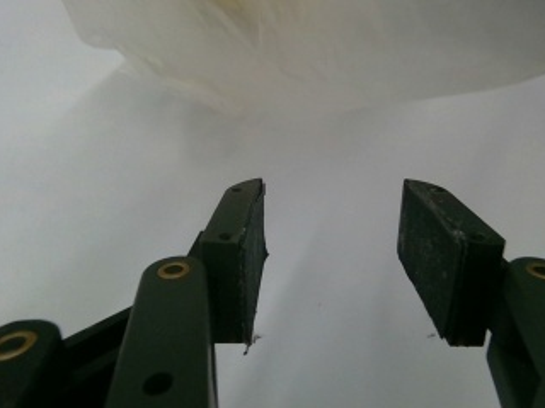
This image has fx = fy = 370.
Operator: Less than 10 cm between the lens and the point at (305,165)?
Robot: No.
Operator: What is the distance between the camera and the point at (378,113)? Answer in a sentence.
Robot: The point at (378,113) lies at roughly 24.3 cm from the camera.
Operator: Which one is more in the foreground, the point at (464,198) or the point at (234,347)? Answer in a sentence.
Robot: Comparing the point at (464,198) with the point at (234,347), the nearer to the camera is the point at (234,347).
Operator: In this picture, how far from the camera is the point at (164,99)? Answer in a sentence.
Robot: The photo places the point at (164,99) at a depth of 22.3 cm.
